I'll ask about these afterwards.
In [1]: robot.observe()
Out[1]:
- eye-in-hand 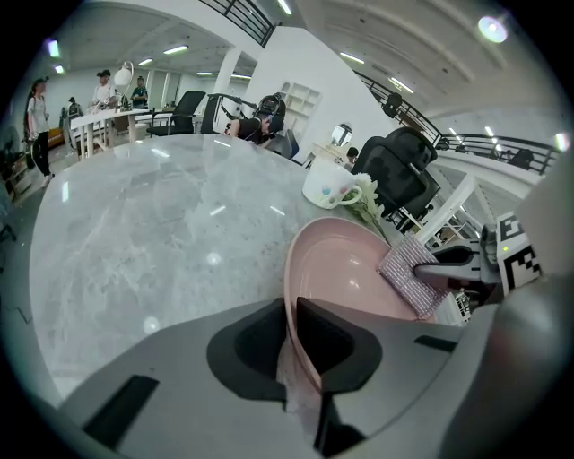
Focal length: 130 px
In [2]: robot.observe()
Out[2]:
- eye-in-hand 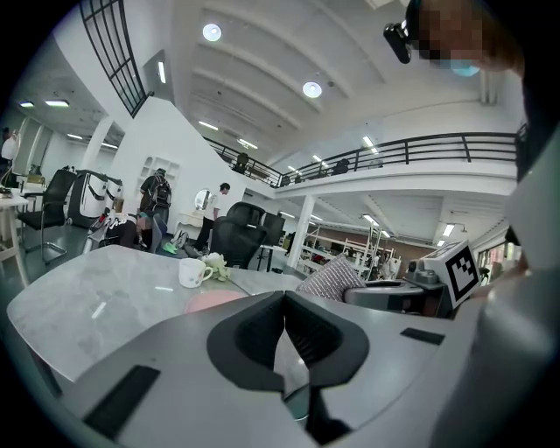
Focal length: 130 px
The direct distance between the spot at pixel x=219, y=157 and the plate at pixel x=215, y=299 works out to 405 centimeters.
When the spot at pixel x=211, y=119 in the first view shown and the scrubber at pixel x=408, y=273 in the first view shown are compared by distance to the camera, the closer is the scrubber at pixel x=408, y=273 in the first view shown.
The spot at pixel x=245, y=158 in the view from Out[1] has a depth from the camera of 34 centimeters.
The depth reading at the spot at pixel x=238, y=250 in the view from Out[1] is 14 centimeters.
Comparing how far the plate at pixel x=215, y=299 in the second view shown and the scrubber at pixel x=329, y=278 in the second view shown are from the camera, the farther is the plate.
